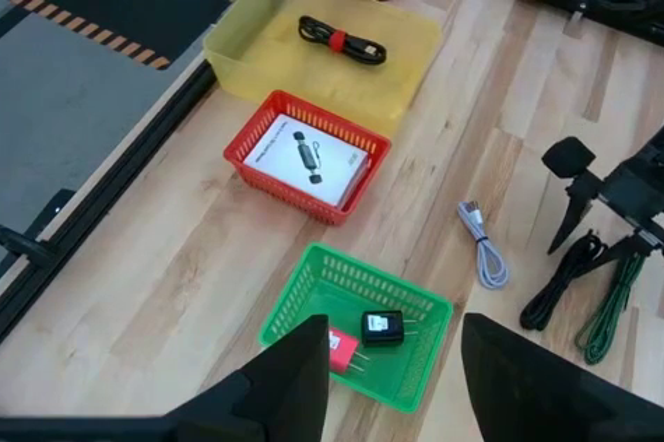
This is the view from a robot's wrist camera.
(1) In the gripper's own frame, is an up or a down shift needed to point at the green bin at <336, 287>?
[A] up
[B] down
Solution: [B] down
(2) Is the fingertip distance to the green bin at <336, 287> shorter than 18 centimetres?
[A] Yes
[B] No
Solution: [B] No
